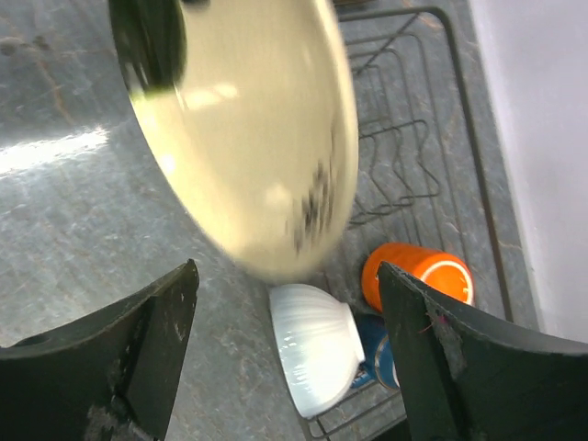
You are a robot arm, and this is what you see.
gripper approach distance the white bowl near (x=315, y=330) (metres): 0.041
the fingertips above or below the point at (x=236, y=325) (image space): above
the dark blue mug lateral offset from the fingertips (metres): right 0.088
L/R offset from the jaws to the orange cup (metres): right 0.141
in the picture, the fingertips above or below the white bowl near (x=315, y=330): above
